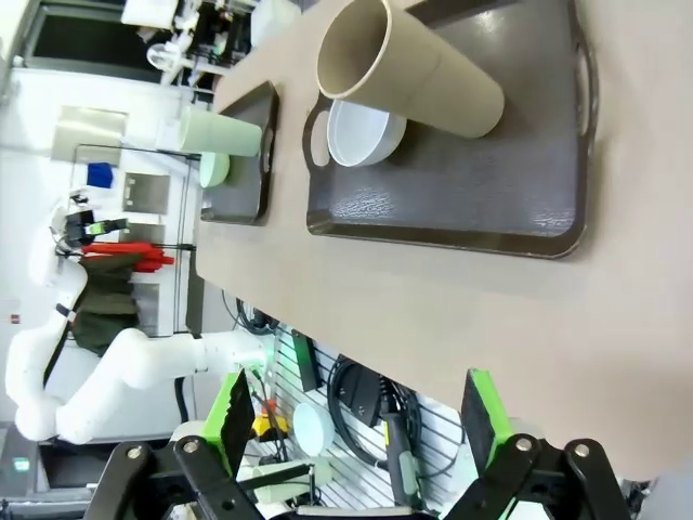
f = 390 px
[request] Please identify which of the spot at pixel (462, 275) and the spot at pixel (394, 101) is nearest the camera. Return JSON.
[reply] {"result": "spot at pixel (394, 101)"}
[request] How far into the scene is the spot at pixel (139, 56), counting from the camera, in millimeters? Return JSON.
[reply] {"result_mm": 3360}
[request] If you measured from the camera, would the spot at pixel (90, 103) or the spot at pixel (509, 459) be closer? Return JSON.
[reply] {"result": "spot at pixel (509, 459)"}
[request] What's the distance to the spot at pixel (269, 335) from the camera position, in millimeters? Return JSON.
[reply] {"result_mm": 990}
